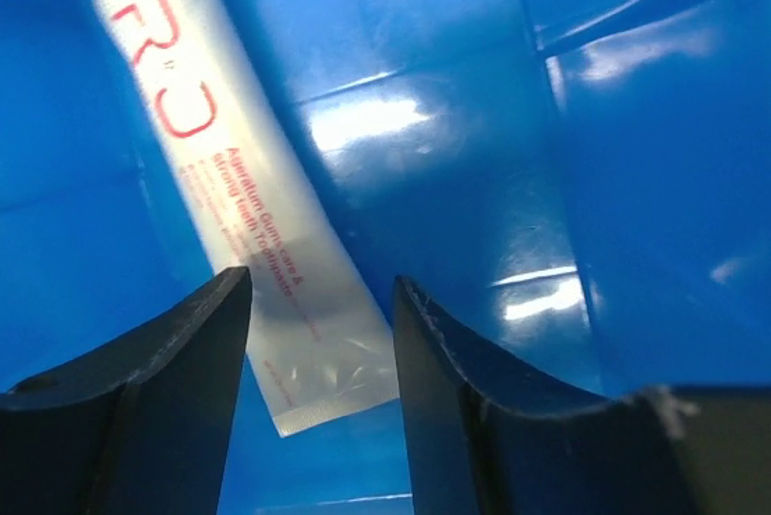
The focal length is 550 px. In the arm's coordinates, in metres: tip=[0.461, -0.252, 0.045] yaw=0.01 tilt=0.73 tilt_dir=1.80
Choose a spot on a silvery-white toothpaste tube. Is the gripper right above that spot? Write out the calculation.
Silvery-white toothpaste tube: pixel (319, 346)
Going straight down, the gripper lands at: (318, 284)
Offset right in the image: about 0.001 m
Offset up in the image: about -0.017 m
Image right, in the arm's axes = (cos(yaw), sin(yaw)) = (cos(0.01), sin(0.01)) = (1.000, 0.010)
Image up, in the arm's axes = (-sin(yaw), cos(yaw)) = (-0.010, 1.000)
Move = offset right * image right + offset up * image up = 0.001 * (1.000, 0.010) + (-0.017) * (-0.010, 1.000) = (0.001, -0.017) m
Goal = tip + move = (0.461, -0.252) + (0.001, -0.017) = (0.462, -0.269) m
Distance to move = sqrt(0.001^2 + (-0.017)^2) = 0.017 m
Lined up (within 0.02 m)? 0.017 < 0.02, so yes
